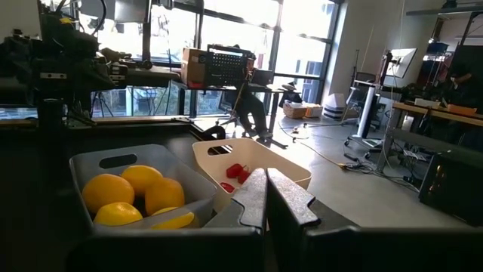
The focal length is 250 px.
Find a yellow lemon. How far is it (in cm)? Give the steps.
Pixel: (141, 174)
Opposite edges: (131, 185), (151, 167)
Apparent span = sqrt((151 - 131)^2 + (185 - 167)^2) = 27 px
Actual span ≈ 3.9 cm
Depth = focal length * actual span / apparent span = 250 * 3.9 / 27 = 36.1 cm
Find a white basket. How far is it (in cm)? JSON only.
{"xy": [250, 154], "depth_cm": 52.3}
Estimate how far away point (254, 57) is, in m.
2.701
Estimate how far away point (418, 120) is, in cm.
284.7
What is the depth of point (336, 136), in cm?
414.3
